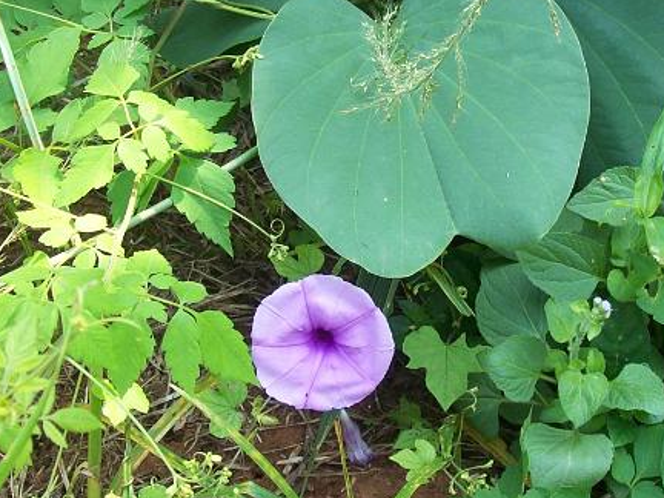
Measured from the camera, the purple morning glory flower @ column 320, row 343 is eighty-five centimetres away.
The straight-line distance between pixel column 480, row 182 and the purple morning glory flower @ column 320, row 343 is eleven centimetres.
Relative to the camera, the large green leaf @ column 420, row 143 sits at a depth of eighty-four centimetres.
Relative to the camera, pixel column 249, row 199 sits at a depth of ninety-four centimetres.
